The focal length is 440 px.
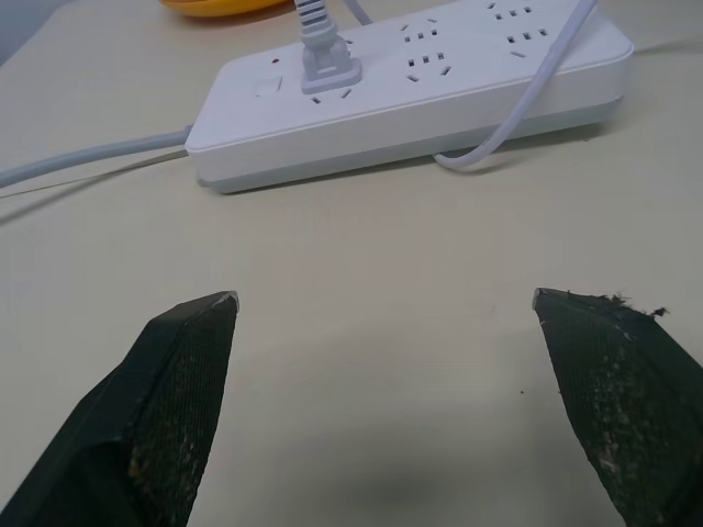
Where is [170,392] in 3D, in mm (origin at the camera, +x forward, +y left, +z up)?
(66, 28, -20)

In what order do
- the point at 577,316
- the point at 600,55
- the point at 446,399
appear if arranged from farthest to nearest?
the point at 600,55, the point at 446,399, the point at 577,316

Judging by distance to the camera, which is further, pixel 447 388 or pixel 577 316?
pixel 447 388

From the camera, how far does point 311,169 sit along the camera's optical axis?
202mm

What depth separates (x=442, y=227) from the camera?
0.563ft

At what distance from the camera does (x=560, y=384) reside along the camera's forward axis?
0.294 ft

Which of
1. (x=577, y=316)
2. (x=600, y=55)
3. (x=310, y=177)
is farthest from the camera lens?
(x=310, y=177)

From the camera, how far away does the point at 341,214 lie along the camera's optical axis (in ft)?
0.624

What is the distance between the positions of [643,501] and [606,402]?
1.5cm

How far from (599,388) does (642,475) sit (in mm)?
15

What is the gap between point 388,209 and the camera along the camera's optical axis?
0.186 meters

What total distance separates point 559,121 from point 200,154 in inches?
6.22

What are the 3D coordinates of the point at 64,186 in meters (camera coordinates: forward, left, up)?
(0.257, 0.172, 0.048)

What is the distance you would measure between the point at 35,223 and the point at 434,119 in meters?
0.222

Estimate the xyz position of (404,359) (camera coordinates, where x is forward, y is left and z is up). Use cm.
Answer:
(12.8, -1.6, -2.8)

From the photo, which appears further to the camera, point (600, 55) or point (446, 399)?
point (600, 55)

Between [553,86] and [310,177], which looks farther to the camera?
[310,177]

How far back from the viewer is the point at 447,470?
0.333 feet

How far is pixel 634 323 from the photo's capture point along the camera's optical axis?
7.1 centimetres

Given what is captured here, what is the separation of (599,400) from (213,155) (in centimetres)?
18.0

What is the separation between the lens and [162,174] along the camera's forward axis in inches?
9.54

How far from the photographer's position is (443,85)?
6.90 inches

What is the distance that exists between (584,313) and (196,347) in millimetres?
71
